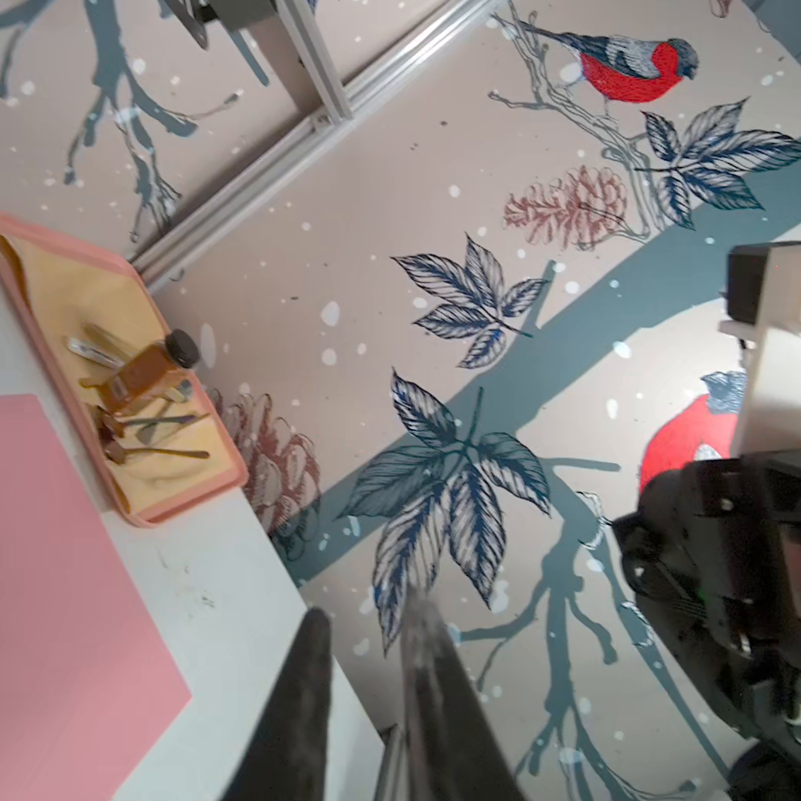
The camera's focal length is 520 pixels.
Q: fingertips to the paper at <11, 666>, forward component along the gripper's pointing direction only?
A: 14.8 centimeters ahead.
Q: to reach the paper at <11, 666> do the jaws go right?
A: no
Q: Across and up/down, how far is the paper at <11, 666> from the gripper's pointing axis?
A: The gripper should go 23.1 centimeters to the left and 24.9 centimeters down.
